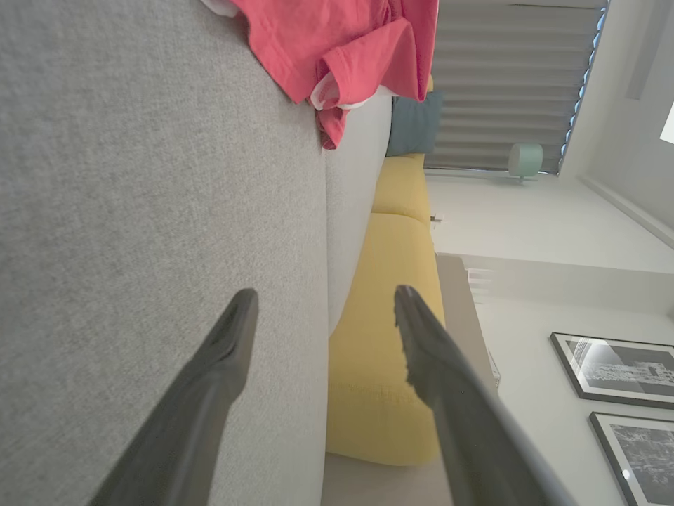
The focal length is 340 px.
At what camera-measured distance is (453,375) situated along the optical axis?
0.072 meters

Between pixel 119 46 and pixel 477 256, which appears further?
pixel 477 256

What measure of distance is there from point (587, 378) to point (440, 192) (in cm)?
190.5

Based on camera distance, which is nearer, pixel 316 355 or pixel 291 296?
pixel 291 296

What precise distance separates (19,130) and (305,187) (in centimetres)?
23.3

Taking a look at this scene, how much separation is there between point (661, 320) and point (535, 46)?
8.300ft

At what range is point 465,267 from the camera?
209.8cm

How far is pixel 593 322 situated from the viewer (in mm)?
1964

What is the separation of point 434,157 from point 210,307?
12.695ft

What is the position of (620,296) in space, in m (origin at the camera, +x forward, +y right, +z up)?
(2.030, 1.681, -0.256)

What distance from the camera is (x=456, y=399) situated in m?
0.068

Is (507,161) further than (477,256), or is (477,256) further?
(507,161)

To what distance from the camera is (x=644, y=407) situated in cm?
141.5

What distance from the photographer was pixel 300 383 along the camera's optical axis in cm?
34.4

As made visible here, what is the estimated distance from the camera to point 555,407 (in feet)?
4.740

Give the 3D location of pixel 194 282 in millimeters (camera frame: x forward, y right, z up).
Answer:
(160, -67, -14)

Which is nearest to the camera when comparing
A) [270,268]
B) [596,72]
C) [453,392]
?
[453,392]

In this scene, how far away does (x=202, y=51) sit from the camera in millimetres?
150

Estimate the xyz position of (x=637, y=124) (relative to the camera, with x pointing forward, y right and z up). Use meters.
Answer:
(2.909, 2.523, 1.086)

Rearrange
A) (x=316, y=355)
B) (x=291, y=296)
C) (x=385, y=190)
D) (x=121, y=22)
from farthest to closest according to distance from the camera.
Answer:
(x=385, y=190)
(x=316, y=355)
(x=291, y=296)
(x=121, y=22)

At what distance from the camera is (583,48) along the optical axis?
10.173ft

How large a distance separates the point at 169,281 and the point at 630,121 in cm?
401.3

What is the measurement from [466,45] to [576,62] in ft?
3.286
